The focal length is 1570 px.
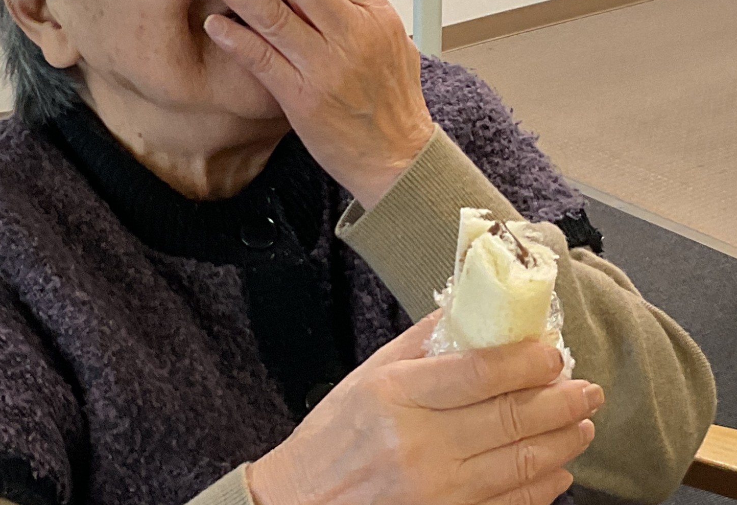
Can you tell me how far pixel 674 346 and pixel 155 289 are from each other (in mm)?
397

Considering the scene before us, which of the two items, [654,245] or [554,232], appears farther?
[654,245]

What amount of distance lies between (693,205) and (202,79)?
2.73 m

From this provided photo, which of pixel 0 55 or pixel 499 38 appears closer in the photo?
pixel 0 55

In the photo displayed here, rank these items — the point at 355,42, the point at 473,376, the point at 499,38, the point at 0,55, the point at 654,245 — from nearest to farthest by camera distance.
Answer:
1. the point at 473,376
2. the point at 355,42
3. the point at 0,55
4. the point at 654,245
5. the point at 499,38

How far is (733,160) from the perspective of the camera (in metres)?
3.95

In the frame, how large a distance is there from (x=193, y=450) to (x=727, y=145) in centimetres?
320

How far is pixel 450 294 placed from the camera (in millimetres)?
792

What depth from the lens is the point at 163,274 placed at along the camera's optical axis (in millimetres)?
1112

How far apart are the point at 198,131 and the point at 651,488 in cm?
43

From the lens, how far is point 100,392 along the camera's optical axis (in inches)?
40.2

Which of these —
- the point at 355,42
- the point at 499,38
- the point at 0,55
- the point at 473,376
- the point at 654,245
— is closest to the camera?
the point at 473,376

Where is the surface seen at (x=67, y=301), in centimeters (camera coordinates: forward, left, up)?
(102, 20, -3)

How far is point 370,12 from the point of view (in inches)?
40.7

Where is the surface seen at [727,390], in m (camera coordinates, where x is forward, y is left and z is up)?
(2.81, -0.64, -0.24)

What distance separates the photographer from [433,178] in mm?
1036

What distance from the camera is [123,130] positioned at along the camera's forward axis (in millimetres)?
1144

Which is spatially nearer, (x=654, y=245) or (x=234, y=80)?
(x=234, y=80)

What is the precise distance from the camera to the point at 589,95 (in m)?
4.45

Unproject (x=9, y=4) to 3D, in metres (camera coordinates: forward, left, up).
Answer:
(1.14, 0.26, 0.18)

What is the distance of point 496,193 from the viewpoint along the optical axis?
3.50ft

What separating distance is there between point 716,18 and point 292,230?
4.21 meters

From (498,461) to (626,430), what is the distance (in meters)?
0.35
